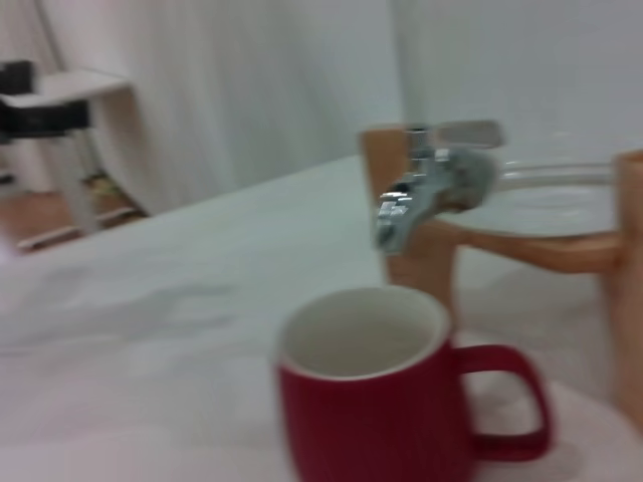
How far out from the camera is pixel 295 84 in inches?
37.70

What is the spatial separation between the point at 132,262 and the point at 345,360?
377 millimetres

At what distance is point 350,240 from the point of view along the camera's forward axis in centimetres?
58.4

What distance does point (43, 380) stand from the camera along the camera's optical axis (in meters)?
0.443

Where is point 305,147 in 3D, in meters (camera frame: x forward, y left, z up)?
(1.010, 0.037, 0.161)

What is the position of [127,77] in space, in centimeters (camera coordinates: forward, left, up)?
(201.4, 66.0, 54.6)

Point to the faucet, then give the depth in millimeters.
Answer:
(428, 187), 284 millimeters

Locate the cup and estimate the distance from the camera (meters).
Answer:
(392, 407), 0.245 meters

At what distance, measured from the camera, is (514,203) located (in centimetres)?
29.9

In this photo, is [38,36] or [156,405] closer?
[156,405]

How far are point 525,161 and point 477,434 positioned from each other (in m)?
0.141

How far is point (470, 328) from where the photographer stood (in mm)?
417

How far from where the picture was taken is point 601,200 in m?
0.282

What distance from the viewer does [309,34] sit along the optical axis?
2.831 feet

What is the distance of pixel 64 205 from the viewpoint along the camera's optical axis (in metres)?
3.112

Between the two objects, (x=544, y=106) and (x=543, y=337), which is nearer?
(x=544, y=106)

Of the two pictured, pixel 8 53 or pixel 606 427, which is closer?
pixel 606 427

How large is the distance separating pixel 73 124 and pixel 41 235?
2559 millimetres
